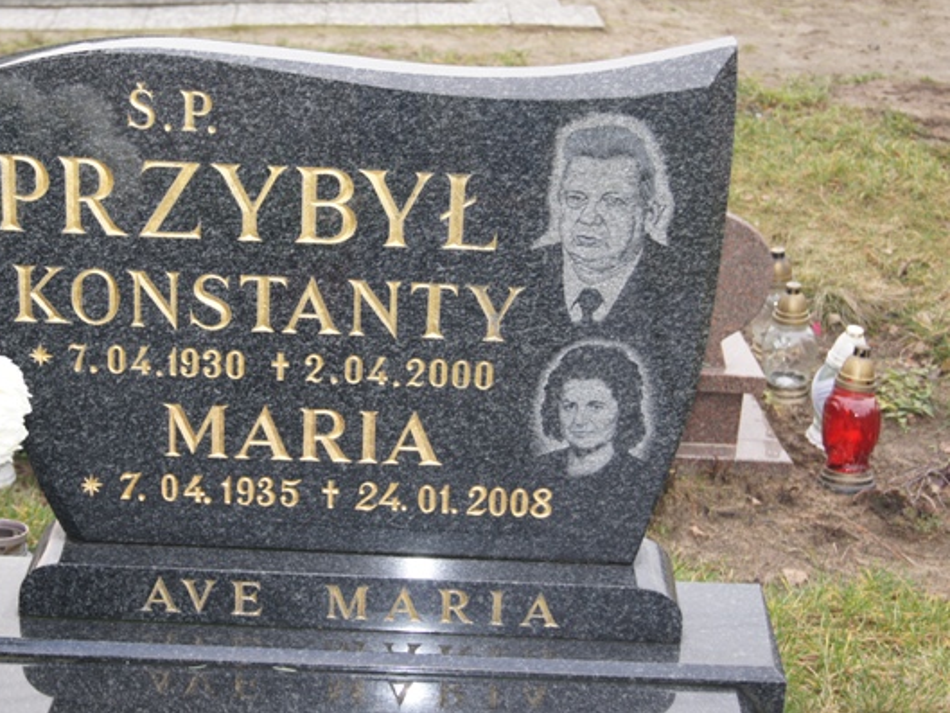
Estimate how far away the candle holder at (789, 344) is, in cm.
365.4
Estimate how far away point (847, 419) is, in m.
3.25
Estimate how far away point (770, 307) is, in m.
3.79
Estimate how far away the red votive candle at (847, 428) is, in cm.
330.4
